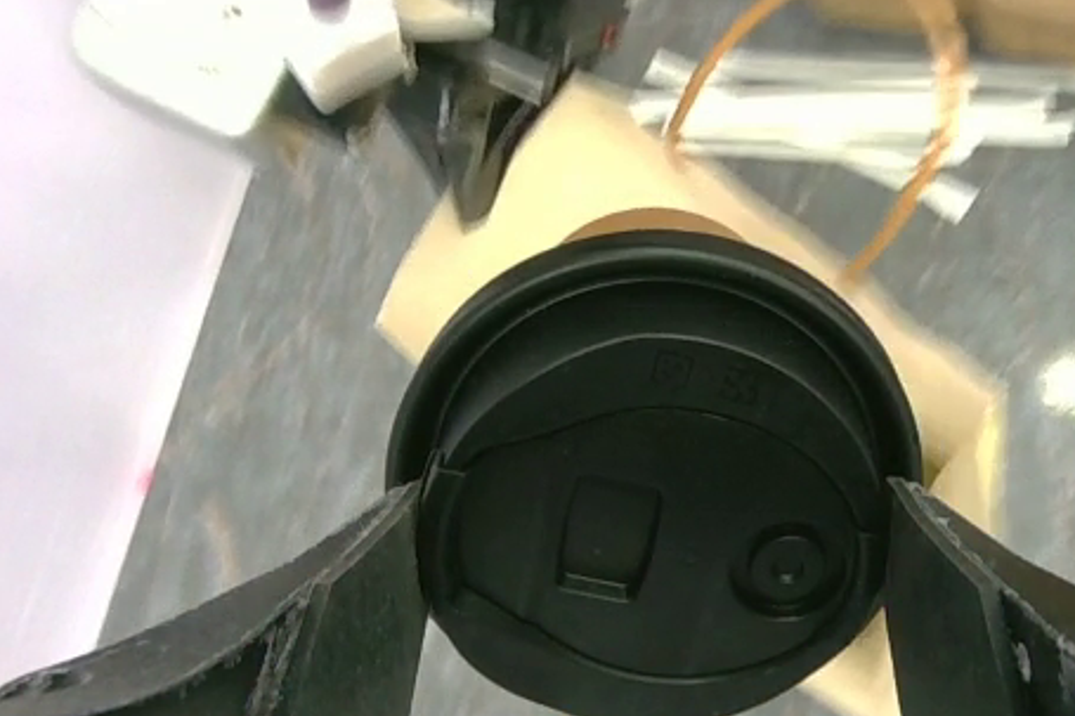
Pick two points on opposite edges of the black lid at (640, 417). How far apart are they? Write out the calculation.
Real size ≈ 7.9 cm
Opposite edges: (585, 242), (734, 710)
Size in the image = √((734 − 585)² + (710 − 242)²) = 491 px
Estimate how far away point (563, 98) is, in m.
0.326
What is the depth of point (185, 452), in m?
0.709
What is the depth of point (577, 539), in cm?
14.0
